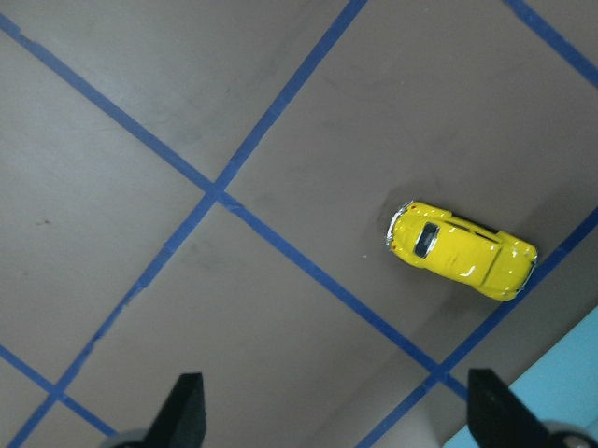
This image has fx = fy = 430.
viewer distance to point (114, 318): 37.3 centimetres
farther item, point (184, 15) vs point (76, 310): point (76, 310)
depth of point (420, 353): 35.9 centimetres
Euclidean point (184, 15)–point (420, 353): 32.3 centimetres
